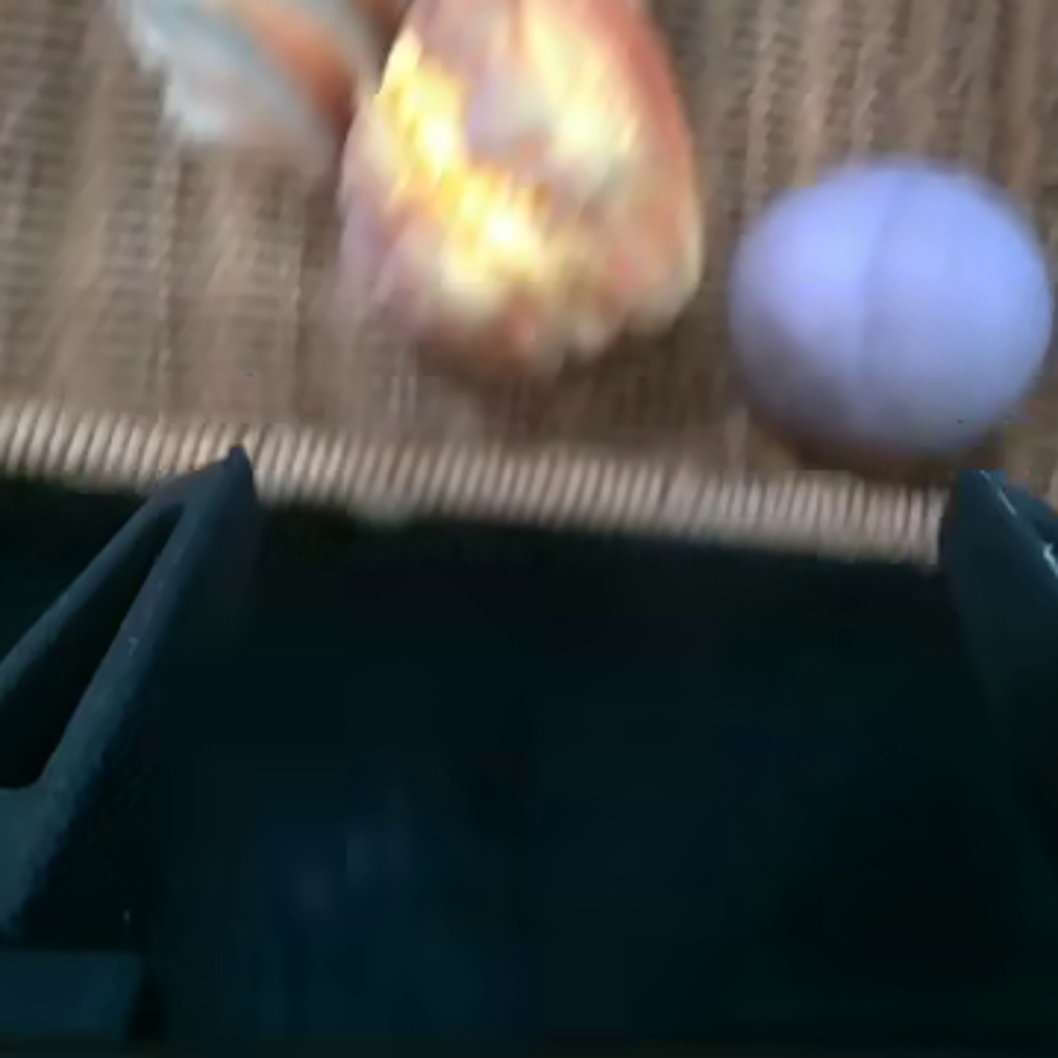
width of the ball - 66 millimetres
camera depth of the ball - 193 millimetres
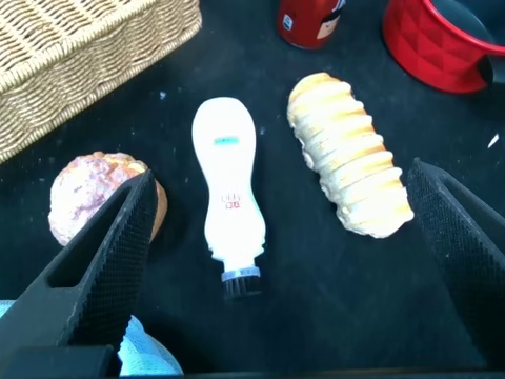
width of the long striped bread roll at column 346, row 154 - 58 millimetres
camera depth of the white brush bottle - 253 millimetres
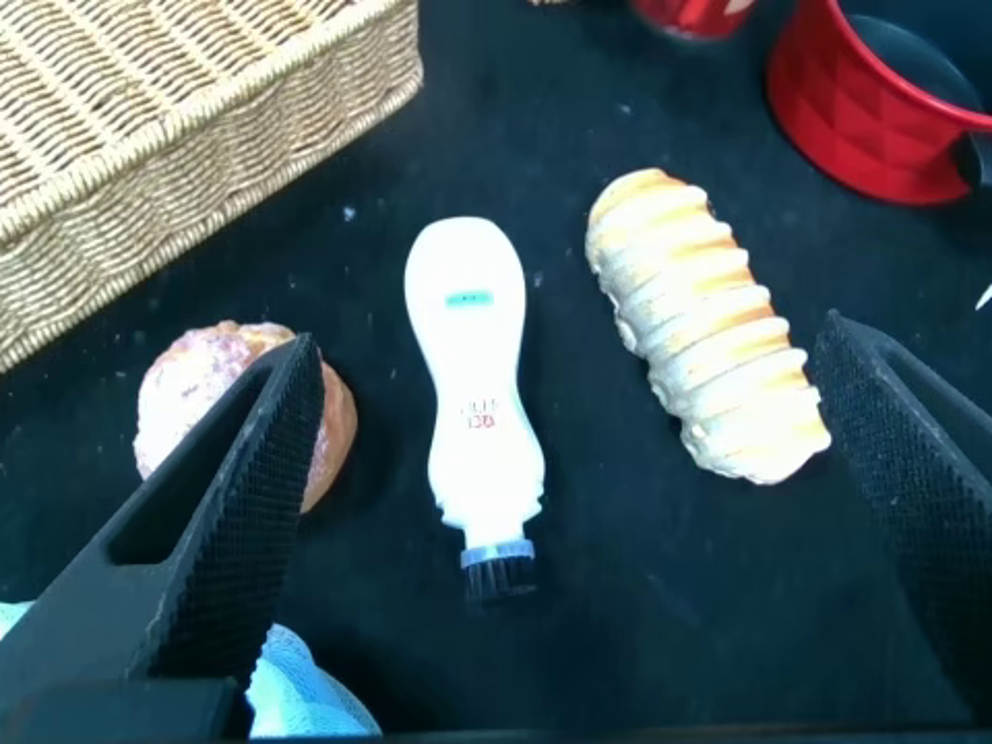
camera depth of the long striped bread roll at column 699, row 321 - 268 millimetres
